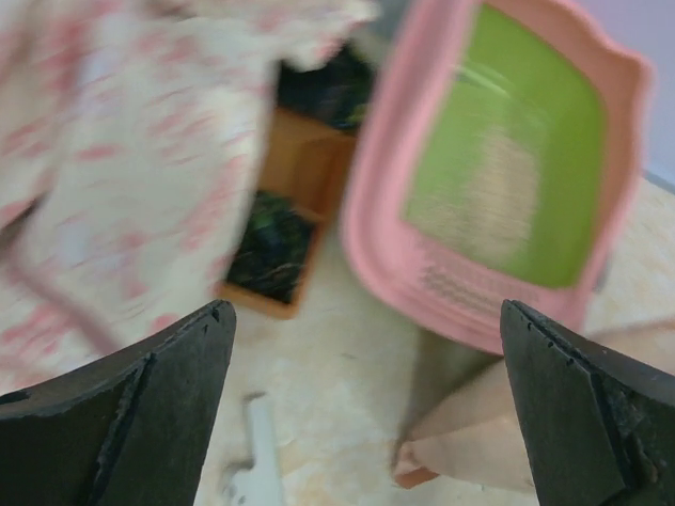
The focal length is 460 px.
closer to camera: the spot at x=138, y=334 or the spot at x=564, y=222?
the spot at x=138, y=334

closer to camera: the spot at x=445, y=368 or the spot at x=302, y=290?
the spot at x=302, y=290

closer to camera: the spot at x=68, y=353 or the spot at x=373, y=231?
the spot at x=68, y=353

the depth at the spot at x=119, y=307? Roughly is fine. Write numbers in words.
twenty-eight centimetres

